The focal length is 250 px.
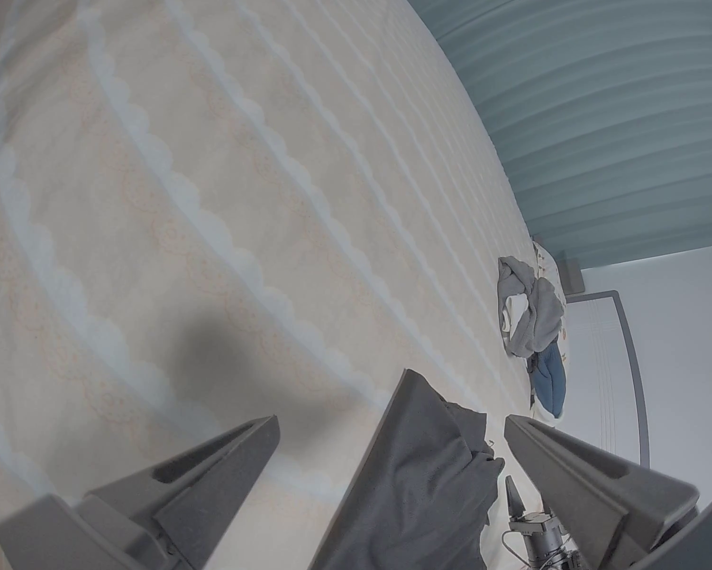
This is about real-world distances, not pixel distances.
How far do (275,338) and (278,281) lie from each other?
0.035 metres

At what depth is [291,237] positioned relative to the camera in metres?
0.163

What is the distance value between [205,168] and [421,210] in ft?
0.774

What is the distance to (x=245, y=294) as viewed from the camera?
135mm

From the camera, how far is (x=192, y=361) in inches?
4.26

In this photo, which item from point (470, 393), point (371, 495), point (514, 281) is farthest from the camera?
point (514, 281)

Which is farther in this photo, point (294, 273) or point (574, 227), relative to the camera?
point (574, 227)

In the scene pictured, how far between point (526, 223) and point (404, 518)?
68.29 inches

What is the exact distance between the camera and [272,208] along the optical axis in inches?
6.15

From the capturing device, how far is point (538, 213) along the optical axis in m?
1.265

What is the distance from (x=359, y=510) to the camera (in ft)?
0.428

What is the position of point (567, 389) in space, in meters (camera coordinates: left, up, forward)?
(-1.001, -0.493, 0.849)

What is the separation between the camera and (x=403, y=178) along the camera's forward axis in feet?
0.905

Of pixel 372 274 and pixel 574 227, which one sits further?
pixel 574 227

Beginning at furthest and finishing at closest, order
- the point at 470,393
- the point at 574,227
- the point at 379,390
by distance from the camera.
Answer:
the point at 574,227 > the point at 470,393 > the point at 379,390

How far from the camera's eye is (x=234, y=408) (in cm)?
11.6

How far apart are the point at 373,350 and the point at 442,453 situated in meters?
0.136

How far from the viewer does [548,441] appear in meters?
0.054

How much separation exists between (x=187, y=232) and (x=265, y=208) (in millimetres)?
51

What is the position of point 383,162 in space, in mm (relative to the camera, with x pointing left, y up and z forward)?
(-27, 134, 253)

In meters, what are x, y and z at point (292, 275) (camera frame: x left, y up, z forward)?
(0.041, 0.006, 0.159)

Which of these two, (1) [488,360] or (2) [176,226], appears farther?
(1) [488,360]

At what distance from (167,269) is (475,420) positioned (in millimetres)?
356
